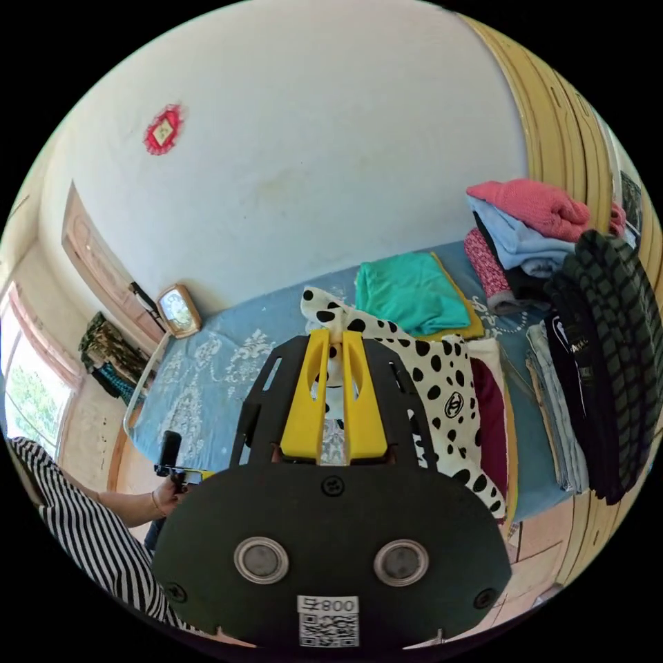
> From this vantage point, how far off is the spot at x=180, y=272? No need to be exact.
1070 millimetres
> Tell me the distance between the camera and the spot at x=357, y=289. No need to be exact.
732 millimetres
> Tell me the distance between the camera and the spot at x=204, y=330. No need to be exact.
1231 millimetres
> The spot at x=383, y=266: less than 300 millimetres from camera? (Y/N)
N
> What distance is the spot at x=261, y=286 from the camera at? No need to be exact.
1161 millimetres
> Report the depth value at the spot at x=198, y=449. No need to be exact.
627 millimetres
